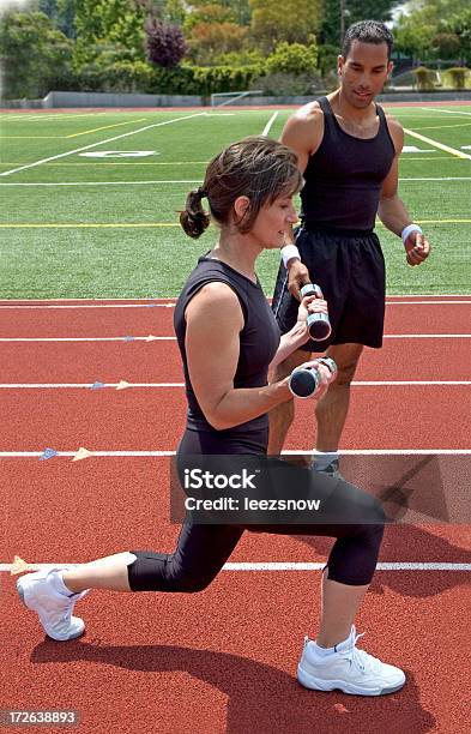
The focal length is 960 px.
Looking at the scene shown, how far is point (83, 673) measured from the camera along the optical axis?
3.78m

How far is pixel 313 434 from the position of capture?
21.3 feet

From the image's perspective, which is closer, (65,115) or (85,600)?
(85,600)

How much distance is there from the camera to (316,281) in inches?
193

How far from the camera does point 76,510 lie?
5.27 m

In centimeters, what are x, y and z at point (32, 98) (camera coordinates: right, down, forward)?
(-1487, -1967, 7031)

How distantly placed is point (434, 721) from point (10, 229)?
41.2ft

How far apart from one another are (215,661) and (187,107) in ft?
232

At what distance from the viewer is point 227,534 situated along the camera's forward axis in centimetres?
345

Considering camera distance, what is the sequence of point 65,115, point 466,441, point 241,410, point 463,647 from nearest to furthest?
1. point 241,410
2. point 463,647
3. point 466,441
4. point 65,115

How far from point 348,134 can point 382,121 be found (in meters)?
0.26

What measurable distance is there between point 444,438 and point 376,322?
152 cm

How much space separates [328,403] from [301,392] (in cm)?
242

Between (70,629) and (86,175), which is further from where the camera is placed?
(86,175)

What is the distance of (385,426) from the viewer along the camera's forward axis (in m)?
6.55

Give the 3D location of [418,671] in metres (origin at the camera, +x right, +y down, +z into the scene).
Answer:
(0.72, 1.20, 3.77)

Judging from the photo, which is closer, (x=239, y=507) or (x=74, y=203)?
(x=239, y=507)

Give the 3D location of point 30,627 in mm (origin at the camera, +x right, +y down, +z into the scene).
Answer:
(-887, 1128, 4145)

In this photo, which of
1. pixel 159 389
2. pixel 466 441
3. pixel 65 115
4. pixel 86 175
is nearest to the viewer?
pixel 466 441

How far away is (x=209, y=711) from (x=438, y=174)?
17.4 meters

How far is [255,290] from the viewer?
3.35m

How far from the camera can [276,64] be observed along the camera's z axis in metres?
79.0

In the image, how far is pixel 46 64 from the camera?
73.3 meters
